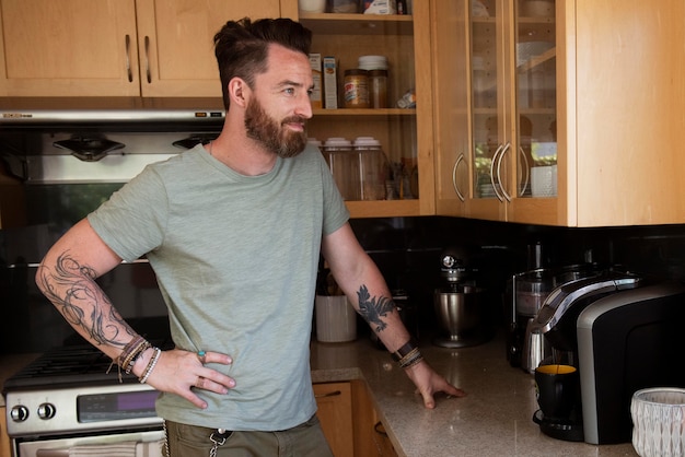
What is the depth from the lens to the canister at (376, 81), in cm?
235.0
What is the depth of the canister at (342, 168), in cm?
234.2
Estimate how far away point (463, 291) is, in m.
2.17
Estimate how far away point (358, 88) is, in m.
2.33
